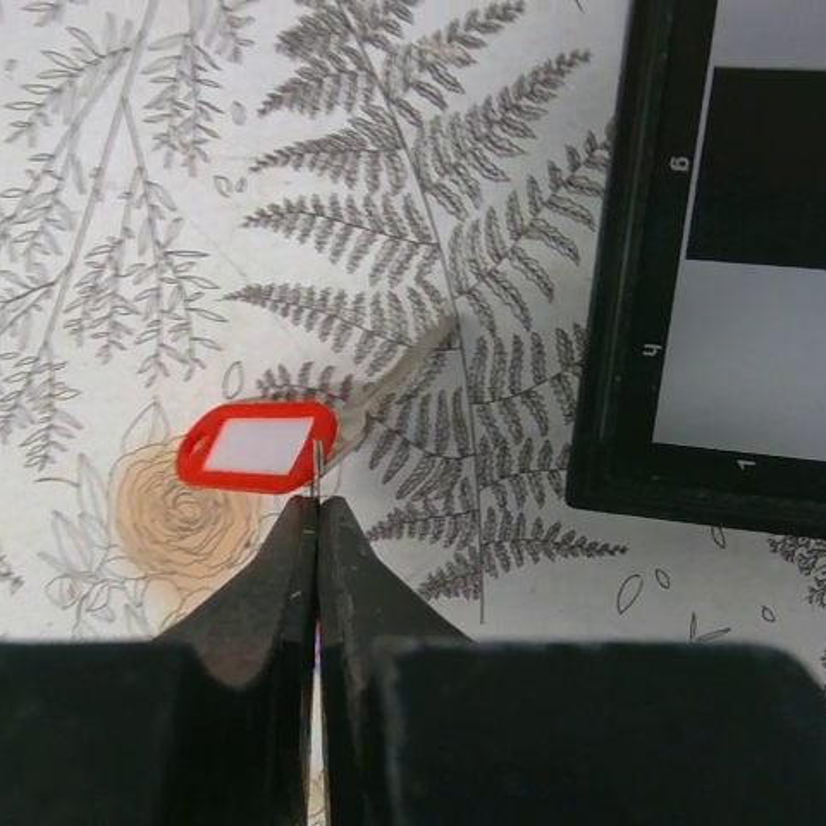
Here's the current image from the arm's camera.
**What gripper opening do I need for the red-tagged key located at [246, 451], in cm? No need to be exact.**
Approximately 2 cm.

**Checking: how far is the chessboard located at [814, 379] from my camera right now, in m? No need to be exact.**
I'd estimate 0.14 m.

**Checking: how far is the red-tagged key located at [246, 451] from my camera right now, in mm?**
Roughly 176 mm from the viewpoint.

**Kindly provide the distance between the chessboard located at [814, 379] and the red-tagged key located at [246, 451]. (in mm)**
Roughly 118 mm in a straight line.

